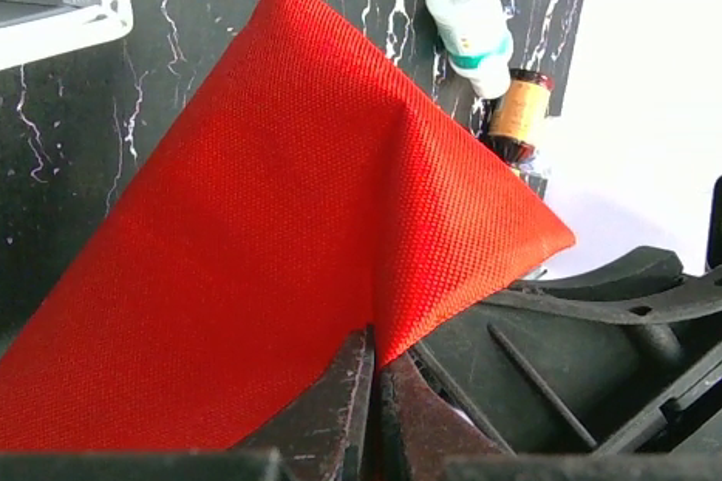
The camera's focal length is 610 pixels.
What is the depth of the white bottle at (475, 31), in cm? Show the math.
Physical span ≈ 4.3 cm
Opposite edges: (444, 40), (506, 23)
Span in pixels = √((506 - 444)² + (40 - 23)²) = 64 px
Depth = focal length · physical span / span in pixels = 610 · 4.3 / 64 = 41.0 cm
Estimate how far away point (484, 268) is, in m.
0.139
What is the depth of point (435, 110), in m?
0.163
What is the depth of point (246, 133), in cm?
17.0
